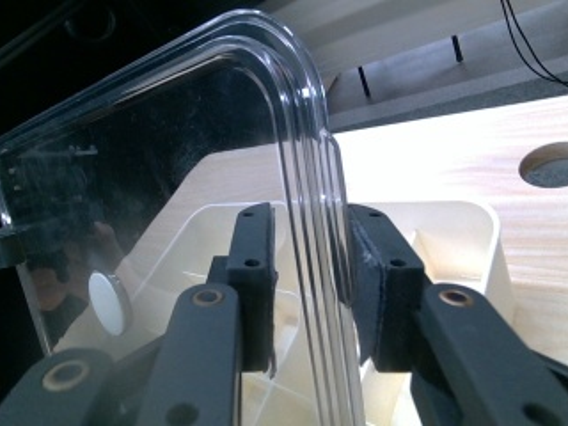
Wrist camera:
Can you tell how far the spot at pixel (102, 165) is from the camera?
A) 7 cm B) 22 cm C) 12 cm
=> B
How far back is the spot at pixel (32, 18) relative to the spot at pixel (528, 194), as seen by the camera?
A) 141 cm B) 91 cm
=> B
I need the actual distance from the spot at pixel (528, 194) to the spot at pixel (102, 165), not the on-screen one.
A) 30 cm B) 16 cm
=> A
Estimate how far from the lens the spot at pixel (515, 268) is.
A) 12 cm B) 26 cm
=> B
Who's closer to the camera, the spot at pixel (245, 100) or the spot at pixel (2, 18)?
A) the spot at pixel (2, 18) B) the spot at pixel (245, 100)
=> B
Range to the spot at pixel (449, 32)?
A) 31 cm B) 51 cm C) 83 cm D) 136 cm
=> D
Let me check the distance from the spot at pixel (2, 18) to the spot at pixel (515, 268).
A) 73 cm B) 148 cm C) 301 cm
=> B
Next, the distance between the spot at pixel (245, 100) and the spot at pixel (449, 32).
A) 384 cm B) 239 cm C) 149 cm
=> C
